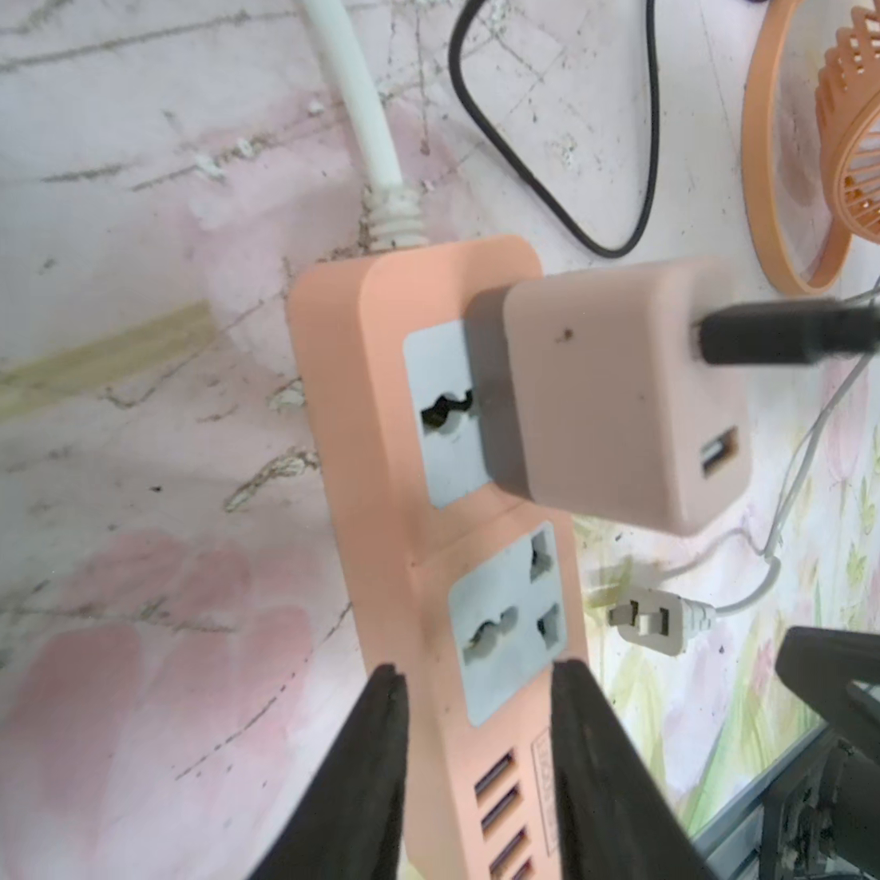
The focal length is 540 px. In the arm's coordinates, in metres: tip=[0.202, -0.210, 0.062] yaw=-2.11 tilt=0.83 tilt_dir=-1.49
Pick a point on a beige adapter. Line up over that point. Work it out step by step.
Beige adapter: pixel (615, 422)
Where the gripper would land: (422, 654)
Error right in the picture: about 0.009 m
Error up in the picture: about 0.046 m
Picture right, in the arm's axes = (cos(yaw), sin(yaw)) = (cos(-2.11), sin(-2.11)) = (-0.513, -0.858)
Picture up, in the arm's axes = (-sin(yaw), cos(yaw)) = (0.858, -0.513)
Move = error right * picture right + error up * picture up = 0.009 * (-0.513, -0.858) + 0.046 * (0.858, -0.513) = (0.035, -0.031) m
Target = tip + move = (0.202, -0.210) + (0.035, -0.031) = (0.237, -0.241) m
Distance to move = sqrt(0.035^2 + (-0.031)^2) = 0.047 m
Lined up already (within 0.02 m)? 0.047 >= 0.02, so no
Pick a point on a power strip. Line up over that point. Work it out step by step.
Power strip: pixel (455, 555)
Where the gripper would land: (422, 654)
Error right in the picture: about 0.008 m
Error up in the picture: about 0.018 m
Picture right, in the arm's axes = (cos(yaw), sin(yaw)) = (cos(-2.11), sin(-2.11)) = (-0.513, -0.858)
Picture up, in the arm's axes = (-sin(yaw), cos(yaw)) = (0.858, -0.513)
Move = error right * picture right + error up * picture up = 0.008 * (-0.513, -0.858) + 0.018 * (0.858, -0.513) = (0.011, -0.016) m
Target = tip + move = (0.202, -0.210) + (0.011, -0.016) = (0.213, -0.226) m
Distance to move = sqrt(0.011^2 + (-0.016)^2) = 0.019 m
Lined up already (within 0.02 m)? 0.019 < 0.02, so yes
